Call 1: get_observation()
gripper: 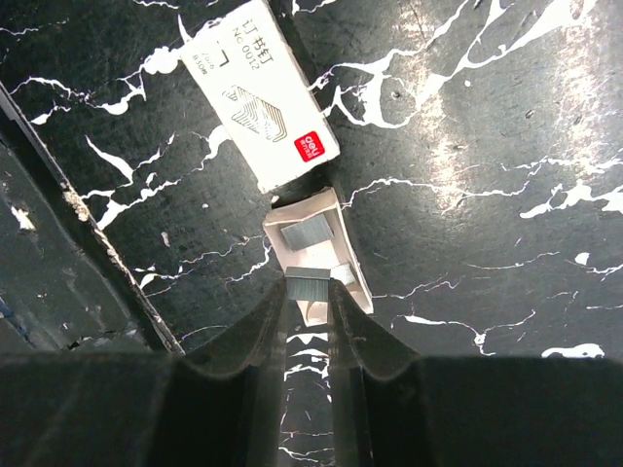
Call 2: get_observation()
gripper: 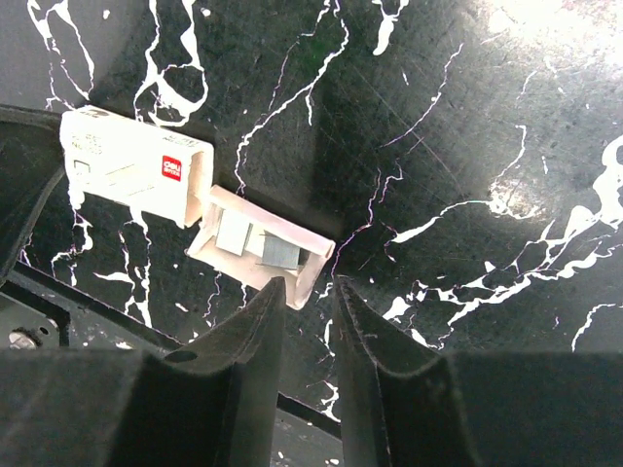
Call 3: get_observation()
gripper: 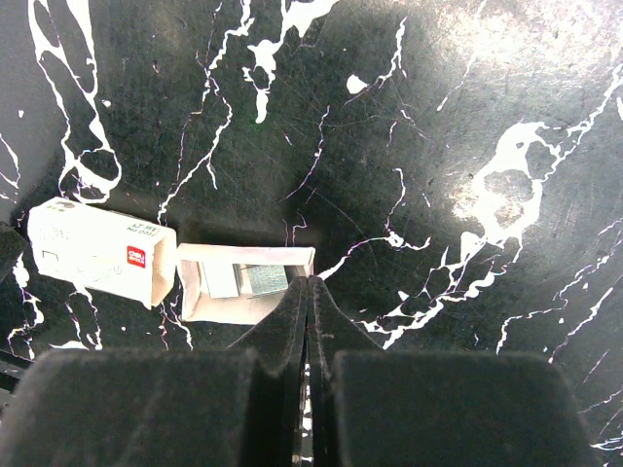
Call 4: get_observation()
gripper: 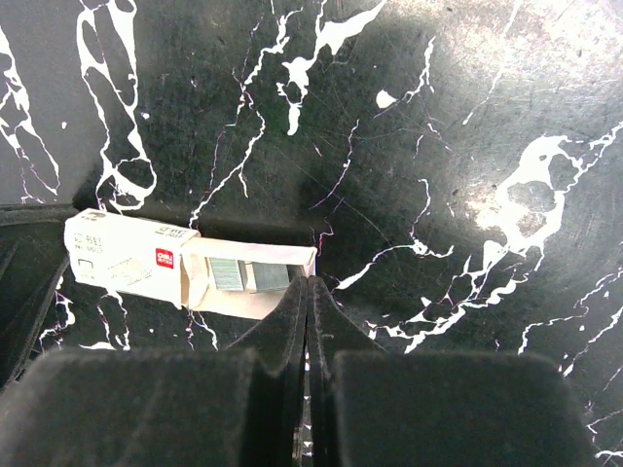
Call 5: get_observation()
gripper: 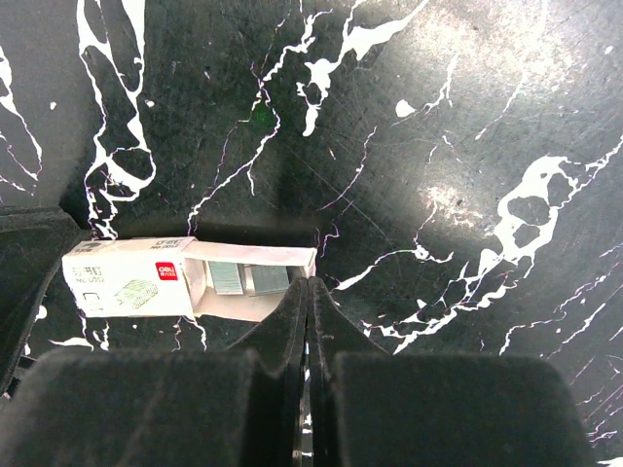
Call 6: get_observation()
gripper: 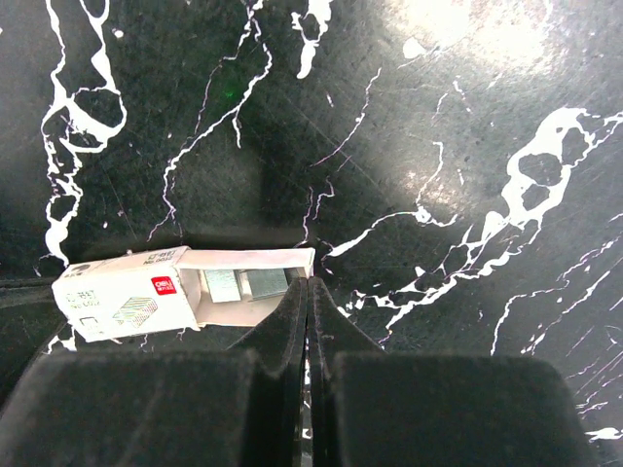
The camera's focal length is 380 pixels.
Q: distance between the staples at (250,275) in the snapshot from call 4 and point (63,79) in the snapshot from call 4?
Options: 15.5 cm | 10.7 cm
10.7 cm
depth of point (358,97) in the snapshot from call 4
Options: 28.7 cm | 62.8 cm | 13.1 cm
13.1 cm
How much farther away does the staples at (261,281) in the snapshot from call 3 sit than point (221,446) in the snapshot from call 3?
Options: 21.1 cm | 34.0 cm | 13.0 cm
13.0 cm
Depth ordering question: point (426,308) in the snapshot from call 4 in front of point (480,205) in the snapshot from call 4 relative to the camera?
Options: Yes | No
No
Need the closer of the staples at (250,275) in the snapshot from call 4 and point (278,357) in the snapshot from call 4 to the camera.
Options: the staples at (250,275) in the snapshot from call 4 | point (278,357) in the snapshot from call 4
point (278,357) in the snapshot from call 4
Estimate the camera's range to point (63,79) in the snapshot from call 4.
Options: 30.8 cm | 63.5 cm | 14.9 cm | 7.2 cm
14.9 cm
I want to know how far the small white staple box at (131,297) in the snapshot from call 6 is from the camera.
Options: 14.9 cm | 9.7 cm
14.9 cm
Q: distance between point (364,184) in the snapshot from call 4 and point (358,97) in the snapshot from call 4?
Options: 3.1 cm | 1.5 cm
3.1 cm
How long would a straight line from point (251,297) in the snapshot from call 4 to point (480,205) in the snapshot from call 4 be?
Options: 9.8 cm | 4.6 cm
9.8 cm
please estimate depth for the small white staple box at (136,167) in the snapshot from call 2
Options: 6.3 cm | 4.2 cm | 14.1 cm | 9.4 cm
14.1 cm
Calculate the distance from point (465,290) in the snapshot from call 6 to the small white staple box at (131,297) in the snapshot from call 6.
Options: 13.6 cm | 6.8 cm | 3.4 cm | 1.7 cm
13.6 cm
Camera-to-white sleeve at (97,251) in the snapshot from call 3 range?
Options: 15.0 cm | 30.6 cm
15.0 cm
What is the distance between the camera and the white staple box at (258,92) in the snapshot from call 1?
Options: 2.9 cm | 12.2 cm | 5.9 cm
12.2 cm
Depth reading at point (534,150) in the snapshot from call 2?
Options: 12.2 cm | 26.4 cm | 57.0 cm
12.2 cm
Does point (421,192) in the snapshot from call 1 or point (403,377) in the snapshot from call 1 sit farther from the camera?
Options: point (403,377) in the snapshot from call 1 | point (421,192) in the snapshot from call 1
point (421,192) in the snapshot from call 1
